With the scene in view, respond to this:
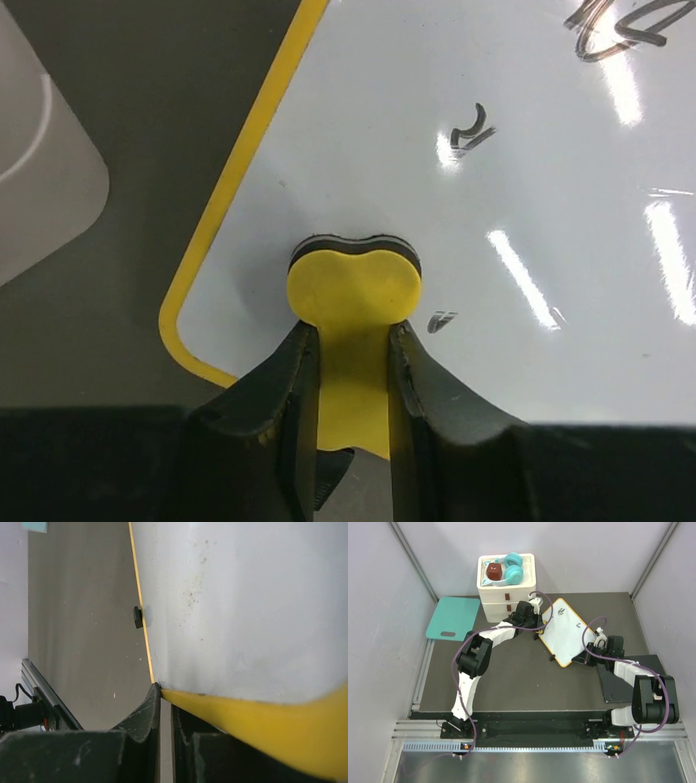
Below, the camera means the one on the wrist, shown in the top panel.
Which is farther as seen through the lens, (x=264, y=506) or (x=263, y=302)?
(x=263, y=302)

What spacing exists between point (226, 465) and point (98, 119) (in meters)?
0.175

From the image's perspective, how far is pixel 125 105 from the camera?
7.22 inches

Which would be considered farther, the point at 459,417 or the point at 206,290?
the point at 206,290

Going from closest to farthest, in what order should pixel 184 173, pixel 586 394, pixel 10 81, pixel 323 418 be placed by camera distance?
pixel 10 81 → pixel 323 418 → pixel 586 394 → pixel 184 173

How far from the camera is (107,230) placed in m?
0.177

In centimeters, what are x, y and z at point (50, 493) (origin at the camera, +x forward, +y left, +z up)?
(3.4, 2.2, -1.7)

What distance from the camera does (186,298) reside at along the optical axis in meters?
0.148

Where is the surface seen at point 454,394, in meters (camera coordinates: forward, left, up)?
(0.088, -0.020, -0.026)

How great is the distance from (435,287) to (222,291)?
69 millimetres

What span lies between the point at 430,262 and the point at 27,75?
0.114 m

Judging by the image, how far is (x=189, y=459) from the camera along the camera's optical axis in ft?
0.126

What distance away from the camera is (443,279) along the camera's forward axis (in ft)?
0.493

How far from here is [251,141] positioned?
129 mm

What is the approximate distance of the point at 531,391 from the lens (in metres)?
0.164

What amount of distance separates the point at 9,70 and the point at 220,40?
4.80 inches

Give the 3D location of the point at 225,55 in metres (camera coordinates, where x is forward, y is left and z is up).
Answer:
(0.197, 0.052, 0.088)

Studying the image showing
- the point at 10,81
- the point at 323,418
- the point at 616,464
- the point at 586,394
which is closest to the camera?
the point at 616,464

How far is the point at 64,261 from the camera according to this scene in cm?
17.2

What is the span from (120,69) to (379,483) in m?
0.203

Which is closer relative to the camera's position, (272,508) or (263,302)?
(272,508)

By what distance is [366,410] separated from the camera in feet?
0.450

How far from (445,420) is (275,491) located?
2.9cm
